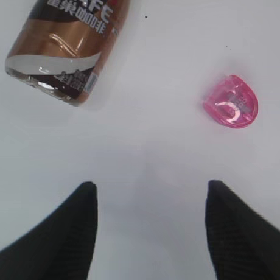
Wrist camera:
[request] Of the pink pencil sharpener located at (x=231, y=101) and the coffee located at (x=70, y=40), which is a longer way from the camera?
[reply] The pink pencil sharpener
[request] Edge to edge, how wide is the pink pencil sharpener located at (x=231, y=101)? Answer in m. No need to be exact.
[reply] 0.04 meters
[request] Next, the distance between the coffee located at (x=70, y=40) and the pink pencil sharpener located at (x=231, y=101). Answer in m. No need to be exact.
[reply] 0.13 meters
